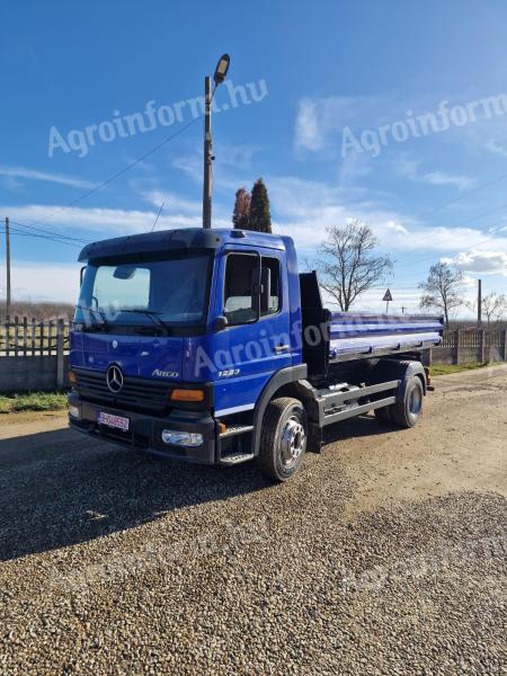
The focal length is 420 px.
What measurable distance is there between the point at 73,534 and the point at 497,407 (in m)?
8.30

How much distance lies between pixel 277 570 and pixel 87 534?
150 centimetres

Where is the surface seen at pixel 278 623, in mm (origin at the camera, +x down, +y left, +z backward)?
(1618, -144, -2393)

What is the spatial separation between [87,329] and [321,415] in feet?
8.90

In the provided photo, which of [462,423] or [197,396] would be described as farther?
[462,423]

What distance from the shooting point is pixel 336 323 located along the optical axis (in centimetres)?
510

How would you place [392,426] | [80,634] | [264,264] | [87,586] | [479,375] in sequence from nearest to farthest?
[80,634] < [87,586] < [264,264] < [392,426] < [479,375]

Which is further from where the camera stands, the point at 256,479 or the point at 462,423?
the point at 462,423

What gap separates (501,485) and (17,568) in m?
4.61

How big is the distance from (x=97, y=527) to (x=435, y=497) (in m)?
3.19

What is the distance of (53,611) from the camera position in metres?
2.42

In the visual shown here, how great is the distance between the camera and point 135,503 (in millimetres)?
3832

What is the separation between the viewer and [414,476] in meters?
4.81

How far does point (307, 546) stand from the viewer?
127 inches

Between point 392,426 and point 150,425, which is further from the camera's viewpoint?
point 392,426

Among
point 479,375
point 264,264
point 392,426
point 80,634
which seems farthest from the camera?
point 479,375

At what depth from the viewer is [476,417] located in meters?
7.70

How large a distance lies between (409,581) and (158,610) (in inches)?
64.8

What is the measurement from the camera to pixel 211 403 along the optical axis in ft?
11.8

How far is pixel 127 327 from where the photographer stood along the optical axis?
396cm

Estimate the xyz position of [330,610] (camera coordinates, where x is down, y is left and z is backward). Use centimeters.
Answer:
(163, -46, -252)

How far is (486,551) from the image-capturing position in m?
3.26

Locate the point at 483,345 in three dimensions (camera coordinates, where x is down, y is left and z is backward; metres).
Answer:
(0.32, -10.03, -18.39)
